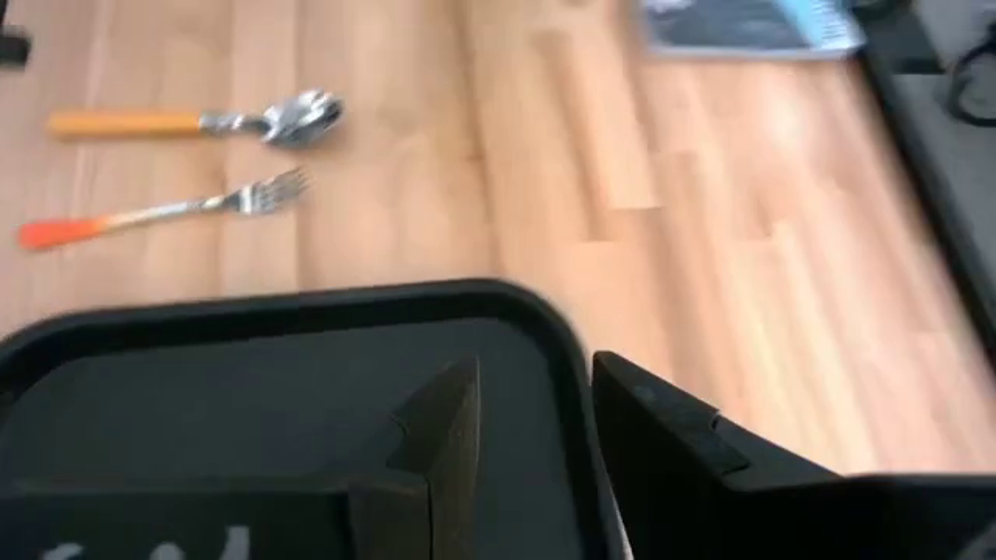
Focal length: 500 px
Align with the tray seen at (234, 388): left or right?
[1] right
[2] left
2
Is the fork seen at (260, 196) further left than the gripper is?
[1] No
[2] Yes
2
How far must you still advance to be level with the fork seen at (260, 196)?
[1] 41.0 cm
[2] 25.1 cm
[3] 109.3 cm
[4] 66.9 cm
2
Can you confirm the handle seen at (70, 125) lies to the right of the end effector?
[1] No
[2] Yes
1
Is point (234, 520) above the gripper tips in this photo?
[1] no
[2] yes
1
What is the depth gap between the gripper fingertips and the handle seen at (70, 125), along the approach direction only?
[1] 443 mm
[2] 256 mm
2
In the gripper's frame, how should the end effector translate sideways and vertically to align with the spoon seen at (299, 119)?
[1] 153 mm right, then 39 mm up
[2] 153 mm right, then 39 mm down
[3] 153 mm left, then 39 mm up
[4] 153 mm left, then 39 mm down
3
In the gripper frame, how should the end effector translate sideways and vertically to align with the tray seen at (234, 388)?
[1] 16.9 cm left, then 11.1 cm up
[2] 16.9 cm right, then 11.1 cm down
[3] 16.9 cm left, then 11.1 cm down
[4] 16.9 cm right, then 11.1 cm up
3
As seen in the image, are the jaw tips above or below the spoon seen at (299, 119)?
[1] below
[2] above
1
